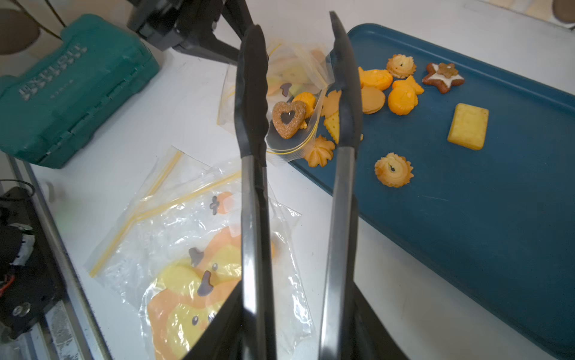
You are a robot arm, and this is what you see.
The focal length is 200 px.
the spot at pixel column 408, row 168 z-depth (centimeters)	24.1
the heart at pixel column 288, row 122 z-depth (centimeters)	25.4
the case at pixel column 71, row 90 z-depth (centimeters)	31.5
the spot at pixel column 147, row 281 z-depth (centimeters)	24.1
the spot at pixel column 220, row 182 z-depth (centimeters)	27.6
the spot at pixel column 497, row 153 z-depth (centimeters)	24.0
